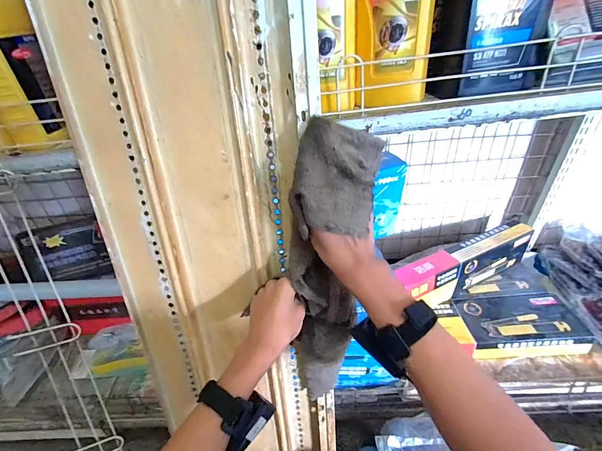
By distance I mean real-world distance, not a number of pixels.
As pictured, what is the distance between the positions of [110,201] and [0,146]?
16.0 centimetres

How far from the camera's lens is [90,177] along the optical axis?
40.3cm

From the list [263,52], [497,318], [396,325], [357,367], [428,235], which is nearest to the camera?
[396,325]

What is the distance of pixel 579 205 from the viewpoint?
3.802 feet

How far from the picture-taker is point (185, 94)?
39.0 centimetres

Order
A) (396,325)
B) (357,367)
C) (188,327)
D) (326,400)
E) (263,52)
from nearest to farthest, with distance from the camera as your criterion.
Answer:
(396,325) < (263,52) < (188,327) < (326,400) < (357,367)

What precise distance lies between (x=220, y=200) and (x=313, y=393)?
37.2 centimetres

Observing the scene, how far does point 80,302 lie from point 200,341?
53.5 centimetres

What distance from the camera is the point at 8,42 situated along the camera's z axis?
0.366 m

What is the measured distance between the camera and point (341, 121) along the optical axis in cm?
40.9

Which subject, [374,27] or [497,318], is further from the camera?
[497,318]

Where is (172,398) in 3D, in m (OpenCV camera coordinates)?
(-0.230, 0.308, 0.539)

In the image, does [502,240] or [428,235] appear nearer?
[502,240]

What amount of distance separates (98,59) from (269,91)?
210 mm

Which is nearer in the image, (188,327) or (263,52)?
(263,52)

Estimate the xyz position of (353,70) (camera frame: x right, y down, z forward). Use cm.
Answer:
(6.5, -19.6, 40.3)

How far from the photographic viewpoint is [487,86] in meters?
0.417

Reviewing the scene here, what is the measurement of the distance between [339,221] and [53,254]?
82.0 centimetres

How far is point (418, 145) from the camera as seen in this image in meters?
0.870

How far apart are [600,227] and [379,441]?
0.935m

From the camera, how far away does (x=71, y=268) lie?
80.8 centimetres

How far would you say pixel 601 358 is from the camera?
80.6 centimetres

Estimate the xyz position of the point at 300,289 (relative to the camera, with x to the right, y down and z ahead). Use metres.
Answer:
(-0.002, 0.085, 0.414)
